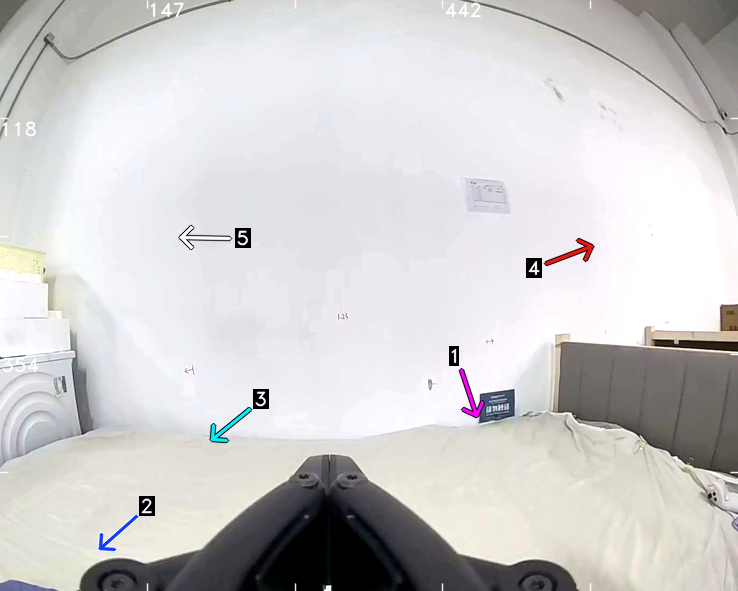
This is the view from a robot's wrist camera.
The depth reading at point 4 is 135.6 cm.
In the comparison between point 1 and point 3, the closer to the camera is point 3.
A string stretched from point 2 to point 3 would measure 70.4 cm.
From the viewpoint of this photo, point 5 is 113.9 cm away.
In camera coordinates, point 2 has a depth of 27.3 cm.
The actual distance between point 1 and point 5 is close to 148.0 cm.
